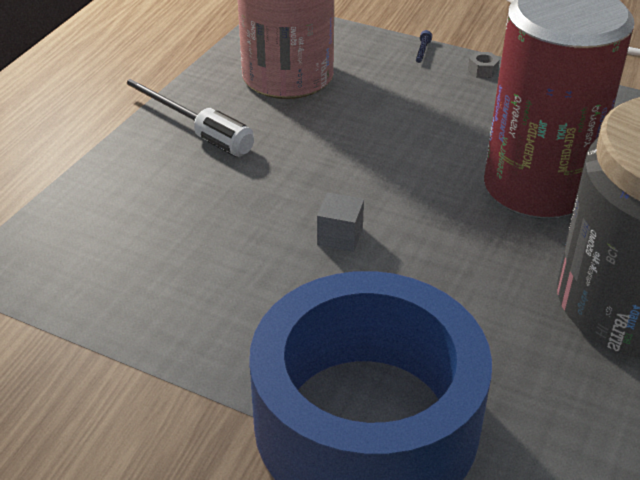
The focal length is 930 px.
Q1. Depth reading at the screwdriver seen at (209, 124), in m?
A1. 0.595 m.

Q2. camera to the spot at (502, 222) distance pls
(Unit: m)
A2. 0.551 m.

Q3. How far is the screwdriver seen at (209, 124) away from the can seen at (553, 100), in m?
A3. 0.219 m.

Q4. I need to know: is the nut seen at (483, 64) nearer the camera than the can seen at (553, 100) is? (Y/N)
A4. N.

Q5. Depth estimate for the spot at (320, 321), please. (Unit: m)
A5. 0.439 m.

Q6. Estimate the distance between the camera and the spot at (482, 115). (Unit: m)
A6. 0.637 m.

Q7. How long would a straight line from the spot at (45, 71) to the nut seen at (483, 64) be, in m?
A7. 0.319 m.

